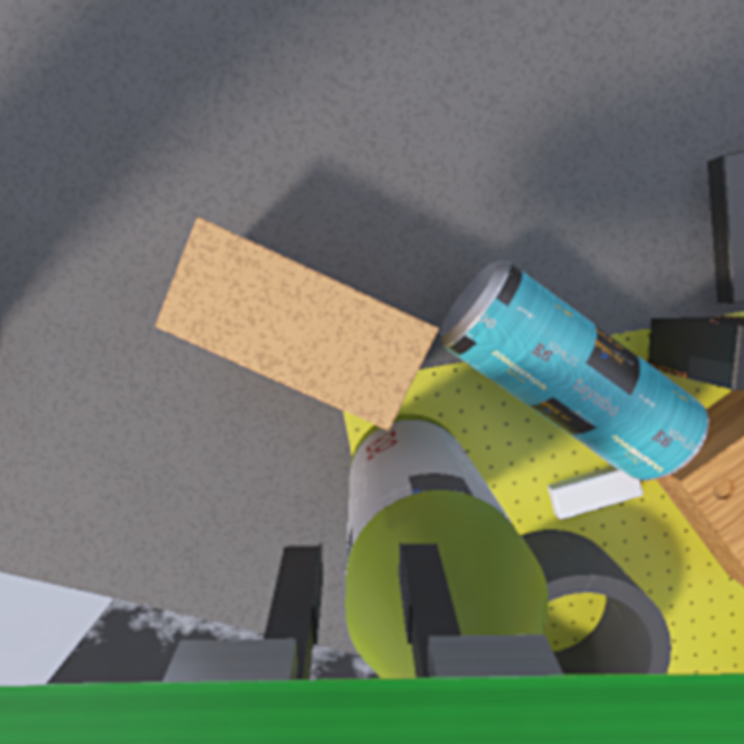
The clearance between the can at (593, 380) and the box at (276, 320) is 11 millimeters.
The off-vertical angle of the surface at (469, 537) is 30 degrees.
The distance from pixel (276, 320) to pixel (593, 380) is 150 millimeters.
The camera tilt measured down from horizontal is 80 degrees.
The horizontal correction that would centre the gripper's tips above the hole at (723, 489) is 196 millimeters.
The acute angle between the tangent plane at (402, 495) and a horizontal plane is 90 degrees.
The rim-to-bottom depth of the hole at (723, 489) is 3 millimeters.
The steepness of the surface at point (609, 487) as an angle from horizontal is 1 degree.
